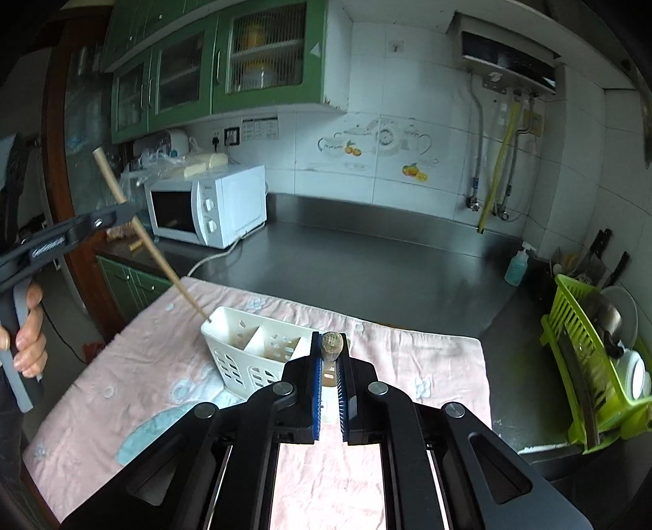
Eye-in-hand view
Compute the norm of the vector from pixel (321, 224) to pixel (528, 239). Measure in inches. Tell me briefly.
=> 34.1 in or so.
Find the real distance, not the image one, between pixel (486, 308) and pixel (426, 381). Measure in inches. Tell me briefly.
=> About 14.6 in apart.
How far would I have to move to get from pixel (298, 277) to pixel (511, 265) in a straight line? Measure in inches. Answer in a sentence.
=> I get 29.6 in.
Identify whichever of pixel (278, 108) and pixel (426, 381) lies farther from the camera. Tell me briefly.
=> Looks like pixel (278, 108).
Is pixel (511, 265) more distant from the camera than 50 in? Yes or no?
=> No.
